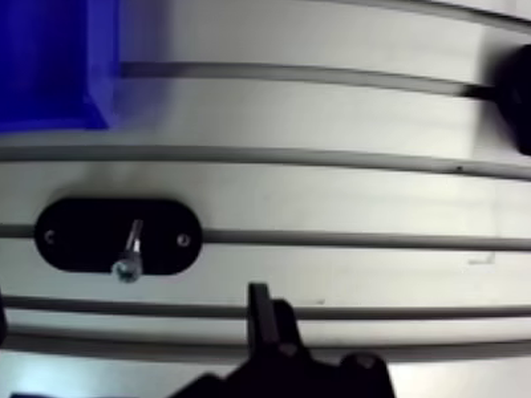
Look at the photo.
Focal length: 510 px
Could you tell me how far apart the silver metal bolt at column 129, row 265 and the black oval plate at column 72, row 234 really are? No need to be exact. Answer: About 56mm
